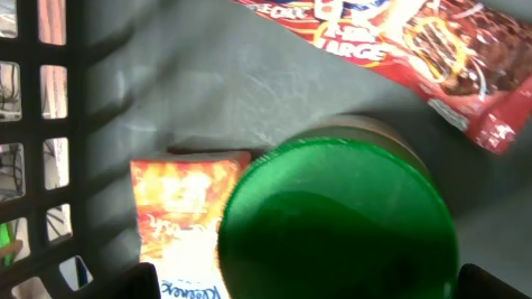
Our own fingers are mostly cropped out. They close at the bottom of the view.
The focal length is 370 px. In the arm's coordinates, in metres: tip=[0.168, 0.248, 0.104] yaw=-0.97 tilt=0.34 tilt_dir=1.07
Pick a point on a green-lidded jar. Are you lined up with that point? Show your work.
Green-lidded jar: at (336, 253)
Spot straight below the gripper: (298, 284)
Error right in the image ~ 0.010 m
Error up in the image ~ 0.010 m
Image right, in the arm's axes = (cos(yaw), sin(yaw)) = (cos(-0.97), sin(-0.97)) = (0.565, -0.825)
Image up, in the arm's axes = (-sin(yaw), cos(yaw)) = (0.825, 0.565)
Move = error right * image right + error up * image up = 0.010 * (0.565, -0.825) + 0.010 * (0.825, 0.565) = (0.014, -0.003) m
New position = tip + move = (0.168, 0.248) + (0.014, -0.003) = (0.182, 0.245) m
Distance to move = sqrt(0.014**2 + (-0.003)**2) = 0.014 m
Lined up (within 0.02 m)? 0.014 < 0.02, so yes
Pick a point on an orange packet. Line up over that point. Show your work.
Orange packet: at (183, 221)
Spot straight below the gripper: (298, 284)
Error right in the image ~ -0.063 m
Error up in the image ~ -0.007 m (measured parallel to the ground, though from here the point appears above the landing spot)
Image right, in the arm's axes = (cos(yaw), sin(yaw)) = (cos(-0.97), sin(-0.97)) = (0.565, -0.825)
Image up, in the arm's axes = (-sin(yaw), cos(yaw)) = (0.825, 0.565)
Move = error right * image right + error up * image up = -0.063 * (0.565, -0.825) + (-0.007) * (0.825, 0.565) = (-0.041, 0.048) m
New position = tip + move = (0.168, 0.248) + (-0.041, 0.048) = (0.127, 0.296) m
Distance to move = sqrt((-0.041)**2 + 0.048**2) = 0.063 m
Lined up before moving (within 0.02 m)? 0.063 >= 0.02, so no
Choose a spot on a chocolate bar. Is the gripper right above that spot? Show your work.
Chocolate bar: at (390, 31)
Spot straight below the gripper: (298, 284)
Error right in the image ~ 0.026 m
Error up in the image ~ 0.075 m
Image right, in the arm's axes = (cos(yaw), sin(yaw)) = (cos(-0.97), sin(-0.97)) = (0.565, -0.825)
Image up, in the arm's axes = (-sin(yaw), cos(yaw)) = (0.825, 0.565)
Move = error right * image right + error up * image up = 0.026 * (0.565, -0.825) + 0.075 * (0.825, 0.565) = (0.077, 0.021) m
New position = tip + move = (0.168, 0.248) + (0.077, 0.021) = (0.245, 0.269) m
Distance to move = sqrt(0.077**2 + 0.021**2) = 0.080 m
Lined up (within 0.02 m)? 0.080 >= 0.02, so no
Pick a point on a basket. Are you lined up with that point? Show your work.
Basket: at (9, 122)
Spot straight below the gripper: (298, 284)
Error right in the image ~ -0.133 m
Error up in the image ~ 0.038 m
Image right, in the arm's axes = (cos(yaw), sin(yaw)) = (cos(-0.97), sin(-0.97)) = (0.565, -0.825)
Image up, in the arm's axes = (-sin(yaw), cos(yaw)) = (0.825, 0.565)
Move = error right * image right + error up * image up = -0.133 * (0.565, -0.825) + 0.038 * (0.825, 0.565) = (-0.044, 0.131) m
New position = tip + move = (0.168, 0.248) + (-0.044, 0.131) = (0.124, 0.379) m
Distance to move = sqrt((-0.044)**2 + 0.131**2) = 0.138 m
Lined up (within 0.02 m)? 0.138 >= 0.02, so no
